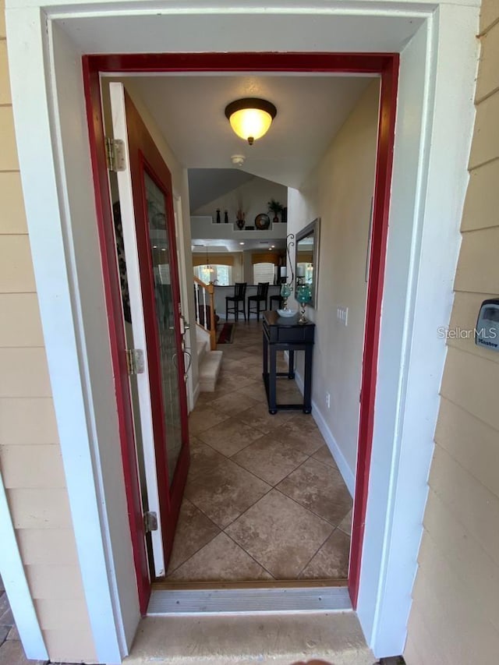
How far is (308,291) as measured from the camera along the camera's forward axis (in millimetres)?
2867

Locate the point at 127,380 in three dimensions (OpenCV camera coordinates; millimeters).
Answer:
(-444, 173, 1017)

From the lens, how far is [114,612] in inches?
37.9

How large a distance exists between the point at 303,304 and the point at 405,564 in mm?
2232

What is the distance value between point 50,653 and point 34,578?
0.35 m

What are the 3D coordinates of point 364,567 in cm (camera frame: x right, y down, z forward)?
(44, 90, 107)

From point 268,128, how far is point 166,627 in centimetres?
258

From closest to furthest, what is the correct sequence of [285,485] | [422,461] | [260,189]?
[422,461]
[285,485]
[260,189]

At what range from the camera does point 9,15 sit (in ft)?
2.16

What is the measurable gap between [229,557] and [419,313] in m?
1.45

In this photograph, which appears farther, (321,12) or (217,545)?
(217,545)

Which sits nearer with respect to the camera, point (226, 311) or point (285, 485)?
point (285, 485)

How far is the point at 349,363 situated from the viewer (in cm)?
184

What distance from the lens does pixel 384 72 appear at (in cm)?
87

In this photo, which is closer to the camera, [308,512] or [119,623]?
[119,623]

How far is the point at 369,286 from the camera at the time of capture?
38.8 inches

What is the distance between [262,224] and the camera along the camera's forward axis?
7781mm

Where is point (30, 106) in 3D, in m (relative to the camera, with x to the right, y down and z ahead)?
(-0.53, -0.55, 0.68)

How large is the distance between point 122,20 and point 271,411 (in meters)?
2.74

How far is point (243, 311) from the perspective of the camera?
8617 mm

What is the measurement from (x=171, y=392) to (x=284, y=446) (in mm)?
1186

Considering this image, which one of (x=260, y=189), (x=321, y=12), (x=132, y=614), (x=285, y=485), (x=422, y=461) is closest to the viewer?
(x=321, y=12)

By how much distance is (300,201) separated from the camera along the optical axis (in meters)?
3.29
